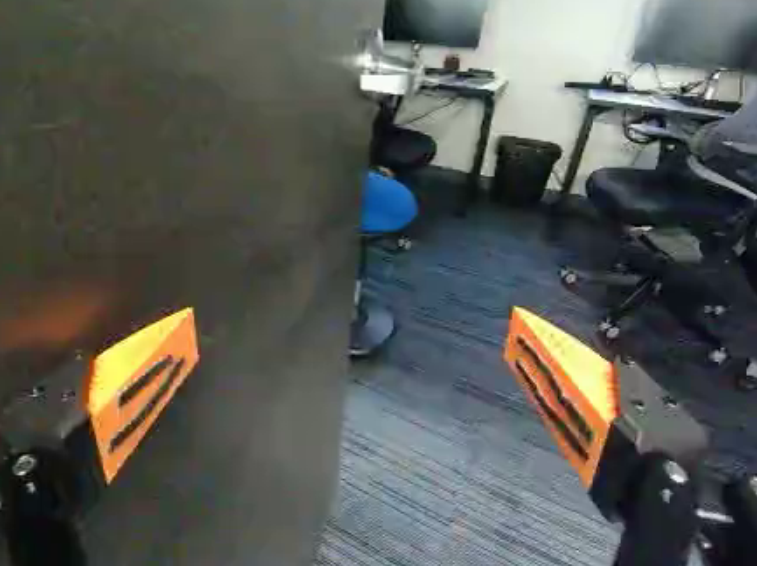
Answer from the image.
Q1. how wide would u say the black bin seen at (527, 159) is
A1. 12.2in.

